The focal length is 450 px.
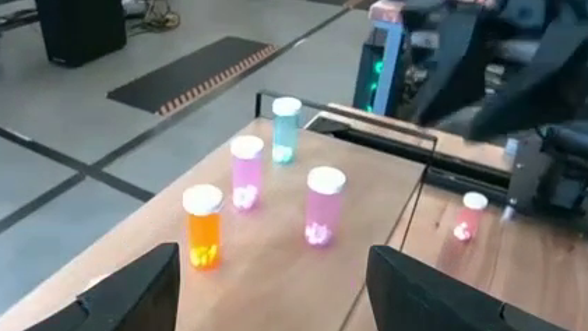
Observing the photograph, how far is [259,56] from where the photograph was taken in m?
3.39

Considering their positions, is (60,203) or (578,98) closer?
(578,98)

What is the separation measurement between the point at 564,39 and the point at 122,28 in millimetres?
3463

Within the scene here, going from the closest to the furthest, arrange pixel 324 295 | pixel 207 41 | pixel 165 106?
pixel 324 295
pixel 165 106
pixel 207 41

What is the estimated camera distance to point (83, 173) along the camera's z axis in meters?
1.99

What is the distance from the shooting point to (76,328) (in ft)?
0.20

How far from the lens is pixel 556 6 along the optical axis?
0.28 meters

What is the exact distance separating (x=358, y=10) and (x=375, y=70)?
8.279 ft

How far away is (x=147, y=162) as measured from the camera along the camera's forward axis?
2112mm

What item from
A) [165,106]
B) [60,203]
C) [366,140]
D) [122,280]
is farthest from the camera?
[165,106]

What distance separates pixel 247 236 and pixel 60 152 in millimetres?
2084

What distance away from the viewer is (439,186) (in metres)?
0.70

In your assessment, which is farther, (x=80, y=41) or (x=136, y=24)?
(x=136, y=24)

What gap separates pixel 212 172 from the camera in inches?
17.06

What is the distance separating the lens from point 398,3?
64.65 inches

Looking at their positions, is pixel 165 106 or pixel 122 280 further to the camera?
pixel 165 106

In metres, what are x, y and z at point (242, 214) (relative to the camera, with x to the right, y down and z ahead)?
(-0.045, 0.042, 0.385)

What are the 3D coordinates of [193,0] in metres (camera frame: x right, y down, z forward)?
(-1.015, -1.647, 4.512)

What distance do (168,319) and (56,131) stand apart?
8.280 feet

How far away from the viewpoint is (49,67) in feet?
9.69

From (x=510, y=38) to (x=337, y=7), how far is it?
14.782 ft

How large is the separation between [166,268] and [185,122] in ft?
8.11

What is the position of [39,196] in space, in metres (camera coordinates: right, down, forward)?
(-1.101, 0.131, 1.838)
